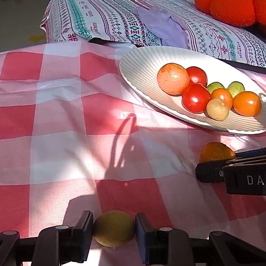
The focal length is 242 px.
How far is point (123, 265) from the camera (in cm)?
15.5
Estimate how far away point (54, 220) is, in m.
0.170
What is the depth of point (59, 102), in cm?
26.1
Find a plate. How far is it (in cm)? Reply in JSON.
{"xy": [139, 70], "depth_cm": 29.7}
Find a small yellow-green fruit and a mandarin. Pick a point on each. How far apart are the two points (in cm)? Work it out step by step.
Small yellow-green fruit: pixel (114, 228), depth ≈ 14.2 cm
Mandarin: pixel (216, 151), depth ≈ 20.1 cm
Difference in the image plane ≈ 10.3 cm
Depth difference = 20.1 - 14.2 = 5.9 cm
Distance = √(difference in the image plane² + depth difference²) = √(10.3² + 5.9²) = 11.9 cm
